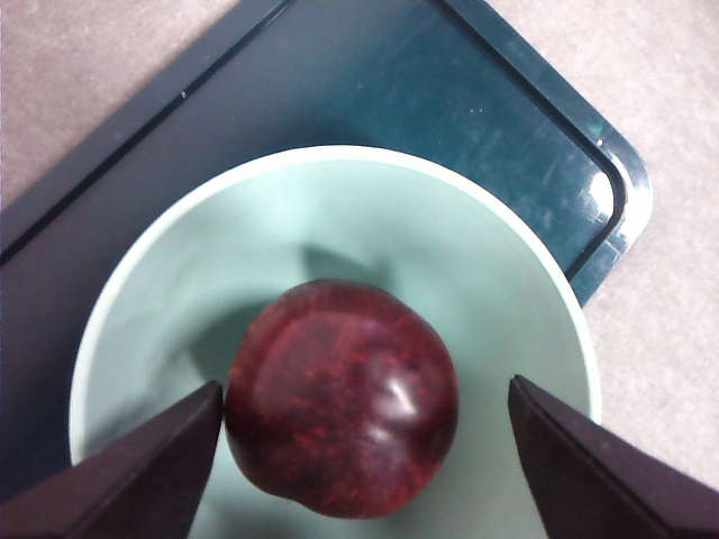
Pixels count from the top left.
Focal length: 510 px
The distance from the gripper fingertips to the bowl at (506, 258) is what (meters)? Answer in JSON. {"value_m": 0.051}
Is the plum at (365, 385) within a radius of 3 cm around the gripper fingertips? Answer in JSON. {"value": true}
